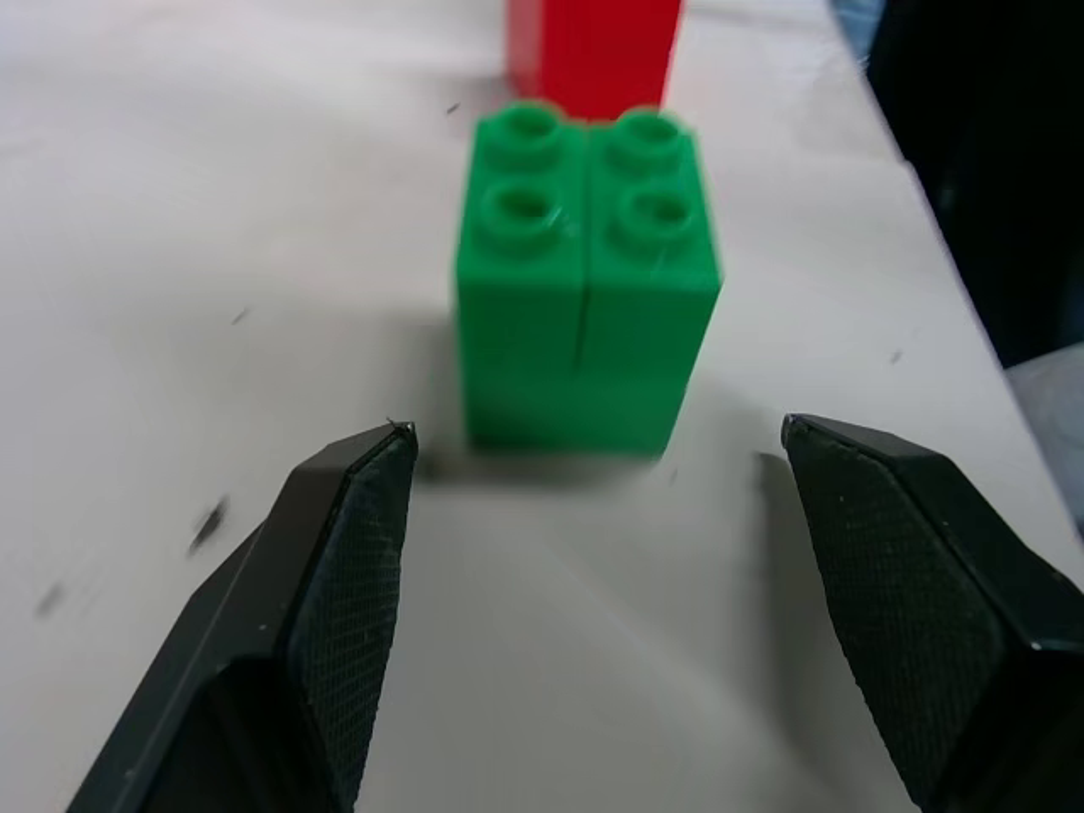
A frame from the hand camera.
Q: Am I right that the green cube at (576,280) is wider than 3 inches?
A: nope
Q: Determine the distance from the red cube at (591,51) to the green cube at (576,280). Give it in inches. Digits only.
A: 3.1
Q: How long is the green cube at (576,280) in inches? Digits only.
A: 1.8
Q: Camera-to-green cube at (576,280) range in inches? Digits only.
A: 3.0
